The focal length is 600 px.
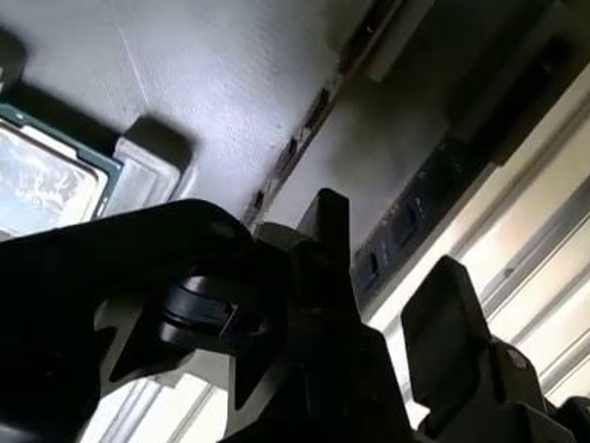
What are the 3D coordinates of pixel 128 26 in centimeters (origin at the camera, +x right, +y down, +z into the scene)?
(-4.1, -4.8, 15.8)

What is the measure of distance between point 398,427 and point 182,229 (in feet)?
0.164

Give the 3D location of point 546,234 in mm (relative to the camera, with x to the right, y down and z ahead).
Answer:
(78, 4, 180)

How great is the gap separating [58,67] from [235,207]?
5.8 cm

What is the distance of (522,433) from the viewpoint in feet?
0.279

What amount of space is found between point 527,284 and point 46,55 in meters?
0.154

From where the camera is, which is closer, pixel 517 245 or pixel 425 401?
pixel 425 401

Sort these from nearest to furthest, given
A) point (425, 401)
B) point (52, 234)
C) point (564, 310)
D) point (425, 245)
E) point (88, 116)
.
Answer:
point (52, 234) → point (425, 401) → point (425, 245) → point (88, 116) → point (564, 310)

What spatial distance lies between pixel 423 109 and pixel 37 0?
100 millimetres

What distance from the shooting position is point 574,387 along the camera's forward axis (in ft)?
0.672

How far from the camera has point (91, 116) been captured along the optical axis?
0.170 meters

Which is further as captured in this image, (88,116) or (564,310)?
(564,310)

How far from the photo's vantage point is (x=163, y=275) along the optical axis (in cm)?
9.6

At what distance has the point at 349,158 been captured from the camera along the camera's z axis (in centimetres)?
16.9

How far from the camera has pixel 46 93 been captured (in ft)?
0.551

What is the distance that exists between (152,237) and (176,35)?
77mm

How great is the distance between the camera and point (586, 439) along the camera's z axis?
9.8 centimetres

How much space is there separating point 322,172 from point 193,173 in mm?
36

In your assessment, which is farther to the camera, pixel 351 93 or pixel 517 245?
pixel 517 245

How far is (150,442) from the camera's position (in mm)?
237

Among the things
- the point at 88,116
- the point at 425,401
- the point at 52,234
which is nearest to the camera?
the point at 52,234

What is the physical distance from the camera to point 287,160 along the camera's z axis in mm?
170

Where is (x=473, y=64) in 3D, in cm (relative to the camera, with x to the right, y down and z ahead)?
(4.7, -4.1, 15.5)
